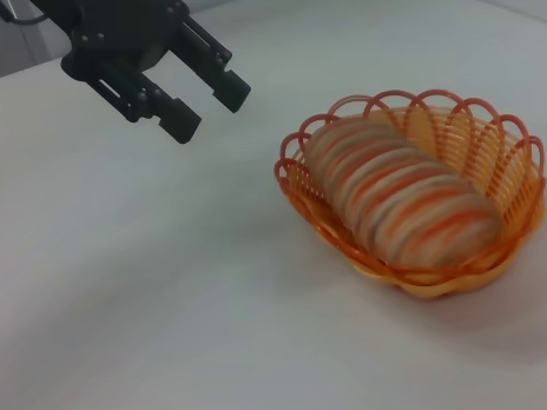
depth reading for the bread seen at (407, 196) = 35.5 cm.
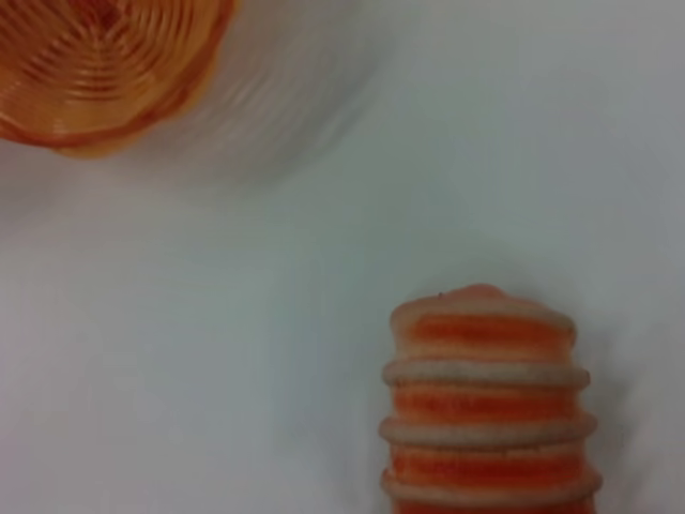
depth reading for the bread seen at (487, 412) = 17.3 cm.
